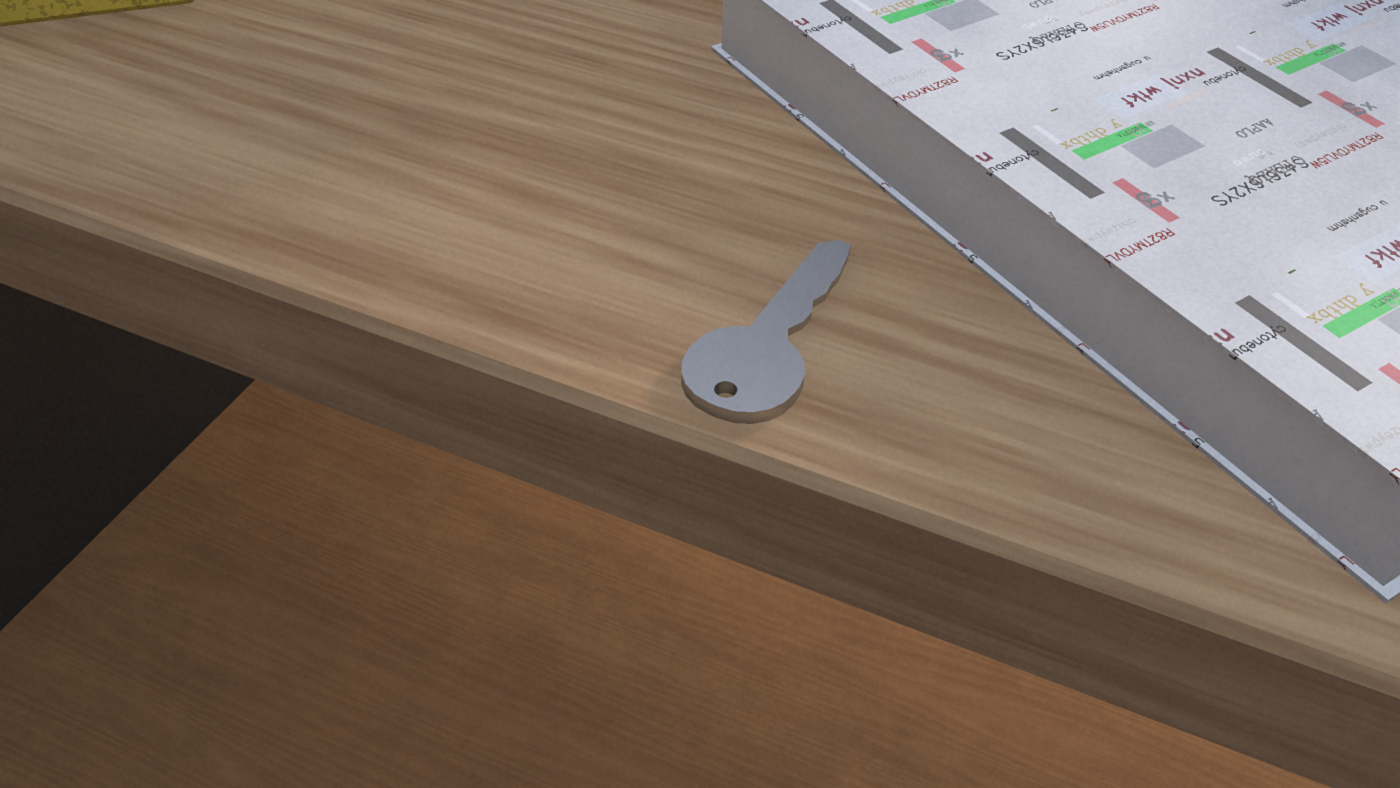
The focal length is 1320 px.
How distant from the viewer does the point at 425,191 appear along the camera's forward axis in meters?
0.265

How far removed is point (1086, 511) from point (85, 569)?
111.1 centimetres

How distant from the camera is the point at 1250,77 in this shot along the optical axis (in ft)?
0.863

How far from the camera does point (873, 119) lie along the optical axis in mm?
265

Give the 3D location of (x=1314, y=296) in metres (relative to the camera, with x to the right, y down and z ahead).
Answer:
(0.100, -0.016, 0.216)

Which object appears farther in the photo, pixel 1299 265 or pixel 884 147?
pixel 884 147

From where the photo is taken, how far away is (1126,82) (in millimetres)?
261

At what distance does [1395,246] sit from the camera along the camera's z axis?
0.225 m

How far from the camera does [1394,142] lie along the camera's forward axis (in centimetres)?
24.8

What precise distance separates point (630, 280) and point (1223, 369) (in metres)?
0.105

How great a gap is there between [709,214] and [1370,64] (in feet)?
0.452

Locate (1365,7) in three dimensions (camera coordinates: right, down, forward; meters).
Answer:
(0.143, -0.083, 0.284)

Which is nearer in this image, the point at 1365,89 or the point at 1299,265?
the point at 1299,265

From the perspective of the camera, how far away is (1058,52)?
26.8 centimetres

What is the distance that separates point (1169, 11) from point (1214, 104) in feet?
0.118

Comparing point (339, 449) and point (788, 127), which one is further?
point (339, 449)

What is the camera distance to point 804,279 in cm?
24.5
